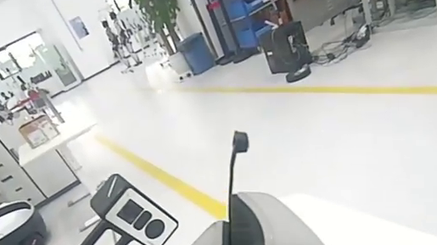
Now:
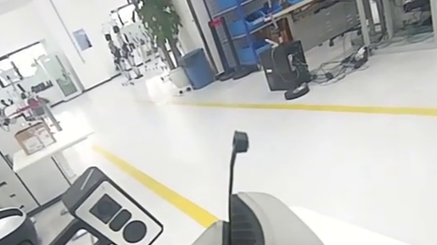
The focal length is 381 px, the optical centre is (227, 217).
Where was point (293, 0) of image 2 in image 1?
out of view
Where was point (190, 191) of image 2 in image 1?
[195, 178]
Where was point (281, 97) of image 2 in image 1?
[282, 80]
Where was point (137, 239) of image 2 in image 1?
[157, 235]
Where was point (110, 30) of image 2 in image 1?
[107, 16]
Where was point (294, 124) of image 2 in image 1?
[296, 107]
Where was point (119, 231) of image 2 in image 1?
[141, 230]
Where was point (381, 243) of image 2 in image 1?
[383, 228]
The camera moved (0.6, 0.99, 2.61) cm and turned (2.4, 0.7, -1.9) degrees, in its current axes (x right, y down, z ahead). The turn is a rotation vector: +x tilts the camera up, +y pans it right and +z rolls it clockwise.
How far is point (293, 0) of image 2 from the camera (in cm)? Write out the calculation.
Match in image 1: out of view, so can't triangulate
Estimated depth ≈ 412.6 cm
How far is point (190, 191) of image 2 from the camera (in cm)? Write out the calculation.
Match in image 1: (195, 178)
Lens distortion: small
Without the rotation = (195, 178) rotated by (-2.4, -0.7, 1.9) degrees = (191, 193)
Parallax in y = 193 - 191 = 2 px, too small to triangulate
Estimated depth ≈ 269.0 cm
